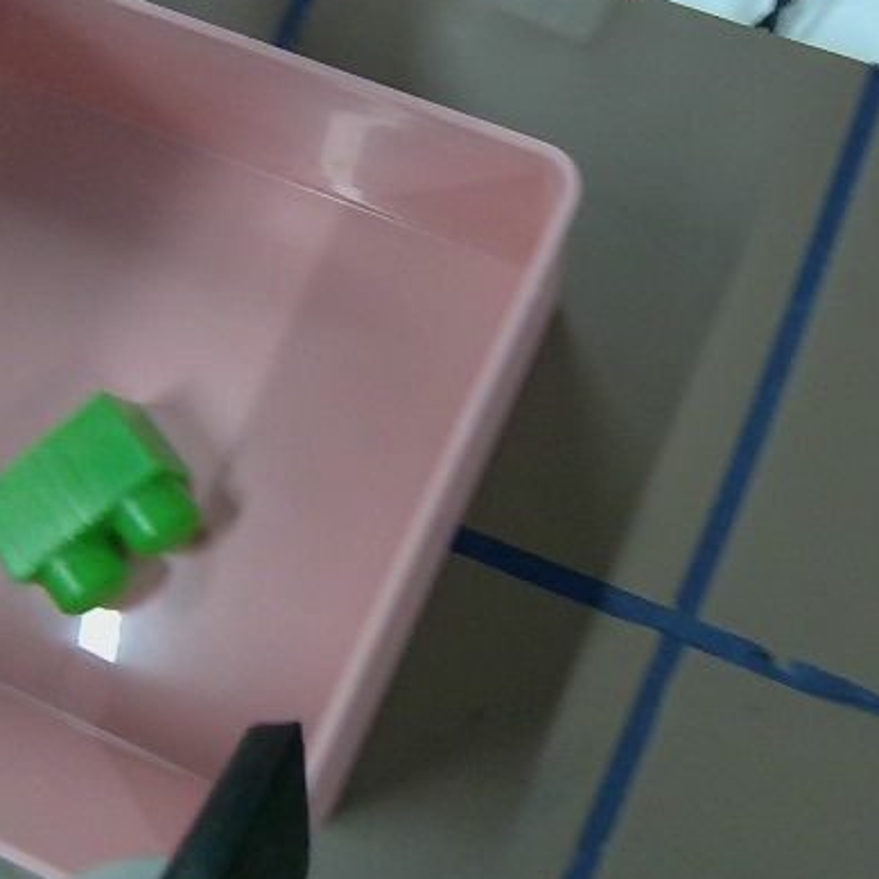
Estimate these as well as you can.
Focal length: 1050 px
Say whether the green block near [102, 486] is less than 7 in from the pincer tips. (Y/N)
N
